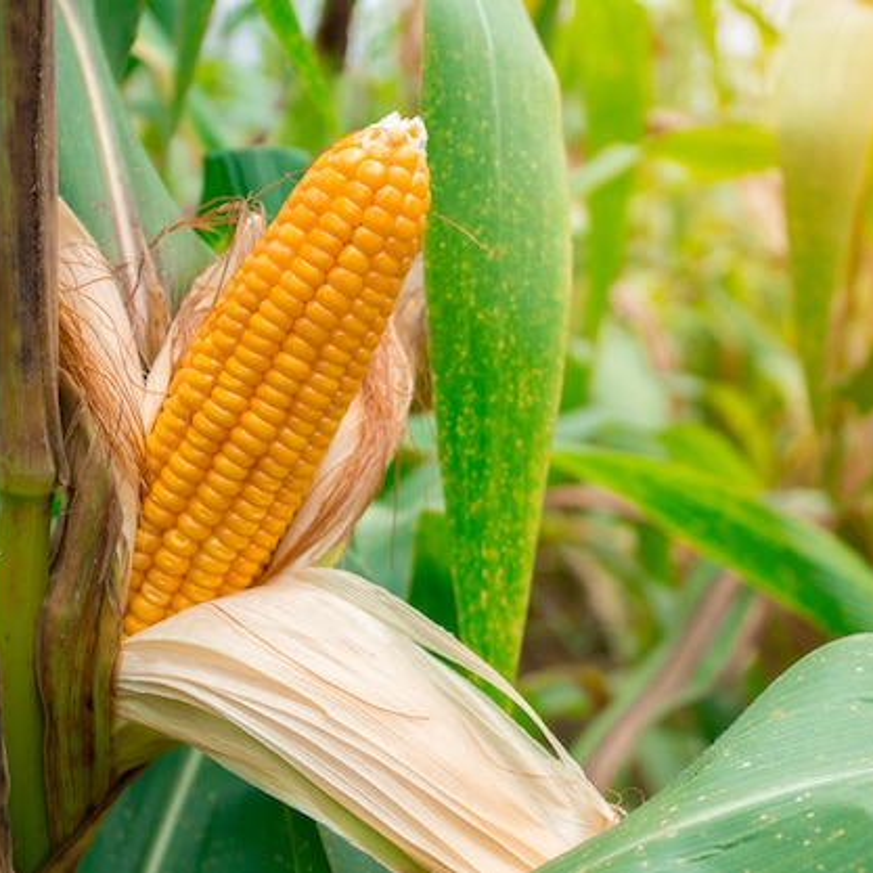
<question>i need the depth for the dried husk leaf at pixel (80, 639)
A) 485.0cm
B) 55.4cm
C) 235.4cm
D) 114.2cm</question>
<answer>B</answer>
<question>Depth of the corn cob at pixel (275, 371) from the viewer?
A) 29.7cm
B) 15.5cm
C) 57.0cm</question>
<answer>C</answer>
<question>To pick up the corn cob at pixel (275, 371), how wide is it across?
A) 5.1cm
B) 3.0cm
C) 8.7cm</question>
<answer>A</answer>
